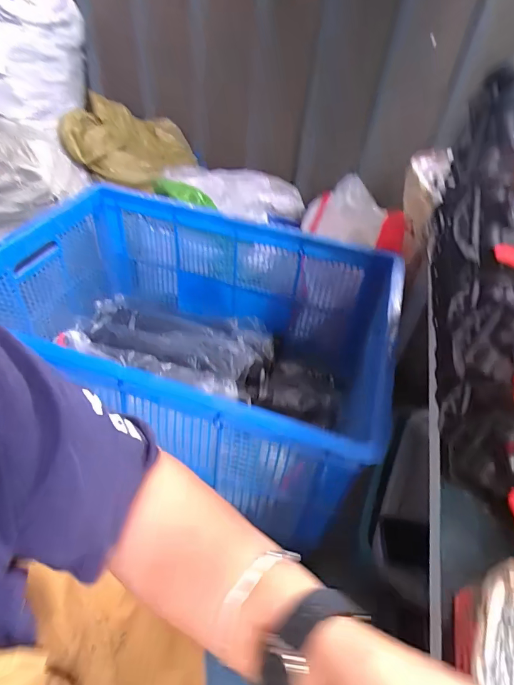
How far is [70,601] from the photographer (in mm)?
394

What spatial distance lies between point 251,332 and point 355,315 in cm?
28.6

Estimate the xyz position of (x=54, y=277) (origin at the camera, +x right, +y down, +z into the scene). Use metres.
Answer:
(-0.486, -0.157, 0.977)

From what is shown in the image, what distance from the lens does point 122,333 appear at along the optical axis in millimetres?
1088

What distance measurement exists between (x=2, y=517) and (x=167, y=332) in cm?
89.4

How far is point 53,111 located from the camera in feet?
4.259

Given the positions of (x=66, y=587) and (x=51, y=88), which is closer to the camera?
(x=66, y=587)

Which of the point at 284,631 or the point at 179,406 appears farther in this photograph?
the point at 179,406

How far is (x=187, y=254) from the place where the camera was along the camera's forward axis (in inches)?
43.24

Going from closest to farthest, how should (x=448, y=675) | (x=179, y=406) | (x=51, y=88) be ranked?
1. (x=448, y=675)
2. (x=179, y=406)
3. (x=51, y=88)

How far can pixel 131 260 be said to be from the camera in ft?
3.697

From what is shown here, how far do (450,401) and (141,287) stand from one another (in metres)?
0.935

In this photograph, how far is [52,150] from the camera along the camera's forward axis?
0.896m

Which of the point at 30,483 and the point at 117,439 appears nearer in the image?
the point at 30,483

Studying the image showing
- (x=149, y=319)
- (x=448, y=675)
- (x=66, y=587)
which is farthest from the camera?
(x=149, y=319)

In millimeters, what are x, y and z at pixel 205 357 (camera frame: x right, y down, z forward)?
(-130, 38, 1022)

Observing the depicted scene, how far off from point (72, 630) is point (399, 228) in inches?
33.23

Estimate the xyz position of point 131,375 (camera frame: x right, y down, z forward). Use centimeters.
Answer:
(-18.3, 4.8, 59.3)

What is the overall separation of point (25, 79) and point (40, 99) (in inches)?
2.46

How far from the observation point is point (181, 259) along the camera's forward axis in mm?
1110

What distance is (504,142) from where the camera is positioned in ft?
1.372

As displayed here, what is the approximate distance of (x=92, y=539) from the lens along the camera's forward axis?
261 millimetres

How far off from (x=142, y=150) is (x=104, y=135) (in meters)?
0.131
